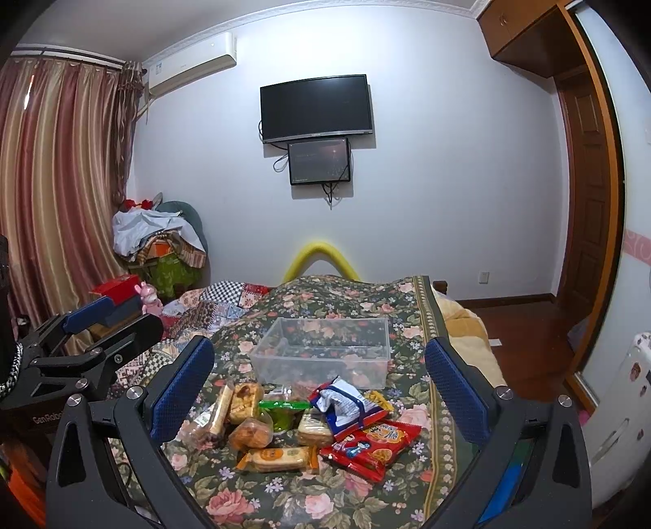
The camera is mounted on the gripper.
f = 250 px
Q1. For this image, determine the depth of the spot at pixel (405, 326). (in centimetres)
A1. 61.3 cm

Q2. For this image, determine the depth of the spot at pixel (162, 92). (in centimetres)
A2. 147.8 cm

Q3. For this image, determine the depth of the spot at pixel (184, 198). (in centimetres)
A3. 177.6 cm

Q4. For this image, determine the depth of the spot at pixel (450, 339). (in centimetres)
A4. 51.2 cm

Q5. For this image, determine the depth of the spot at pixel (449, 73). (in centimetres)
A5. 118.3 cm

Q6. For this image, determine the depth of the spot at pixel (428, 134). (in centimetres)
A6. 138.2 cm

